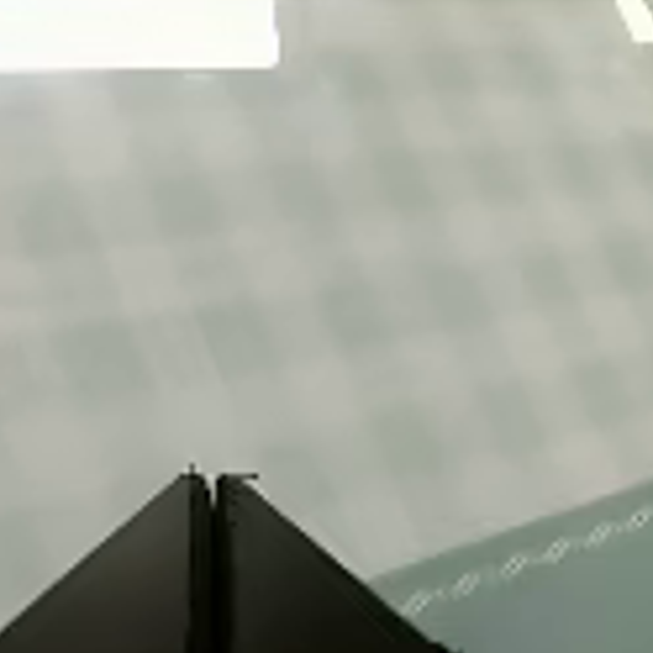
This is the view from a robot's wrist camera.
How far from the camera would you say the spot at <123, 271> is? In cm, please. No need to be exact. The depth is 61 cm.
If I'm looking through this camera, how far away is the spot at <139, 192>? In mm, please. 636 mm, roughly.
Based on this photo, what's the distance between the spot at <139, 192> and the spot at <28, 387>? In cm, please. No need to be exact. About 13 cm apart.
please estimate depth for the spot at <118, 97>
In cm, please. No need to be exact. The spot at <118, 97> sits about 65 cm away.
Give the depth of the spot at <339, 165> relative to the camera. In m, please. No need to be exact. It's roughly 0.72 m from the lens.
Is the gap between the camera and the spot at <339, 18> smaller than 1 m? Yes.
